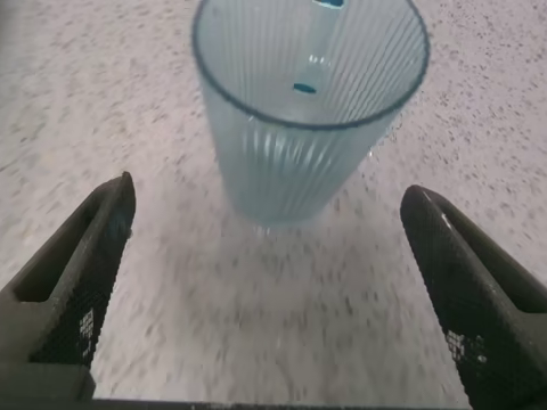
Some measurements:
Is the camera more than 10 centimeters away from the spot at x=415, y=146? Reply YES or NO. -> YES.
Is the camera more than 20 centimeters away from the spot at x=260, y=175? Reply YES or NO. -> NO.
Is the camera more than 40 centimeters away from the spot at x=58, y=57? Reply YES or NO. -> NO.
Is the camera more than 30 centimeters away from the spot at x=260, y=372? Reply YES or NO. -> NO.
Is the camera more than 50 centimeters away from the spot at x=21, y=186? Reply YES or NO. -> NO.
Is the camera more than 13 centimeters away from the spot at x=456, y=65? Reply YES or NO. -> YES.
